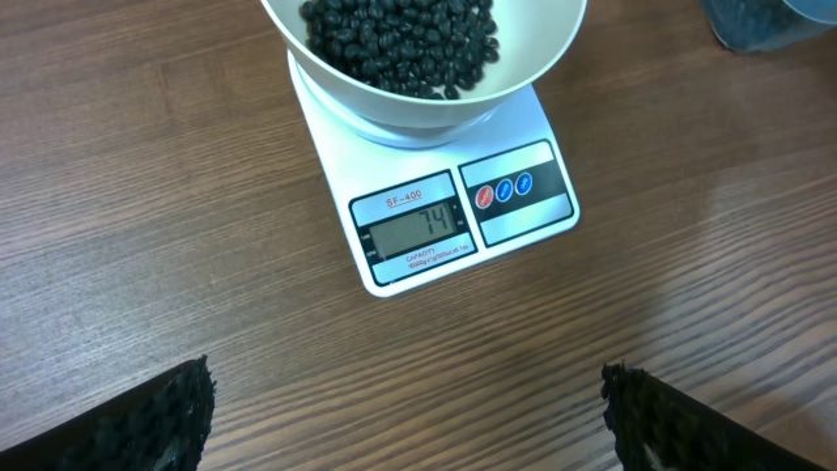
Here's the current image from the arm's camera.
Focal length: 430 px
How far must you still advance to be level with the scale at <394, 280>? (in centimeters) Answer: 14.7 centimeters.
How far laterally do the gripper fingers have to travel to be aligned with the scale at <394, 280>? (in centimeters) Answer: Left: 1.5 centimeters.
How far to go forward till I'm level with the white bowl at <419, 110>? (in centimeters) Answer: 12.8 centimeters.
wrist camera vertical offset from the gripper axis to the white bowl at <419, 110>
(in centimeters) Answer: Up: 3.9 centimeters.
How far is it from the fingertips to the display at <416, 232>? (in centimeters) Answer: 16.9 centimeters.
